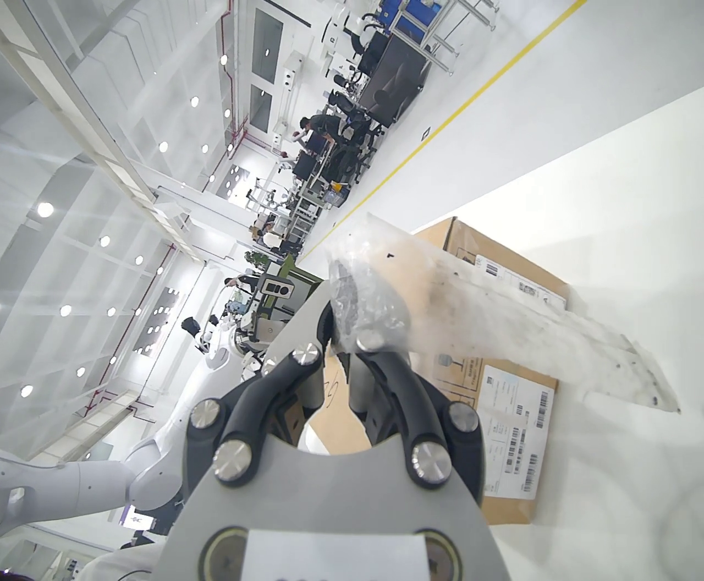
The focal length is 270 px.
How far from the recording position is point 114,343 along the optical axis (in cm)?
555.5

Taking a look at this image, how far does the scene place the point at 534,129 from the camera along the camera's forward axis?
1.25 metres

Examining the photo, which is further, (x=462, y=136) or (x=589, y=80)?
(x=462, y=136)

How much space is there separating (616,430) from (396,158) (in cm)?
334.9

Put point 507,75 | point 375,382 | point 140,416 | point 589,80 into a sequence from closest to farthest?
point 375,382 → point 589,80 → point 507,75 → point 140,416

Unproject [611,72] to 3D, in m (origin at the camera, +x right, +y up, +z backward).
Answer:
(1.093, 0.837, -0.932)

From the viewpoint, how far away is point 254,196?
18.618 feet

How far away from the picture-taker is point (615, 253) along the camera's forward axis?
0.761 ft

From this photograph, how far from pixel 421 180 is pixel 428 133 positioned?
0.65 meters

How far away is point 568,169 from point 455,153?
6.077 ft

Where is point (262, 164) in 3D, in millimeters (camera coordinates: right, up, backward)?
(-1833, 2486, -5723)

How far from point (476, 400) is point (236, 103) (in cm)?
702.2

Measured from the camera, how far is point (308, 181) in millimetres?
4286

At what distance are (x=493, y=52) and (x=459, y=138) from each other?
82.9 centimetres

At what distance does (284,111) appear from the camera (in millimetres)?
5469

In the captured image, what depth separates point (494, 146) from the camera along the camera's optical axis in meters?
1.51

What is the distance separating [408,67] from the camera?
3236 mm

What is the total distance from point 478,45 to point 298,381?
3.35 m

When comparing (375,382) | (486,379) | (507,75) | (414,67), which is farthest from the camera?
(414,67)

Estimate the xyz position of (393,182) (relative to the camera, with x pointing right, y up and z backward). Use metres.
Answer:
(0.534, 1.055, -2.917)

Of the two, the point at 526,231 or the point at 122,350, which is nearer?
the point at 526,231

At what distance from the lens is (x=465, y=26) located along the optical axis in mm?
2824
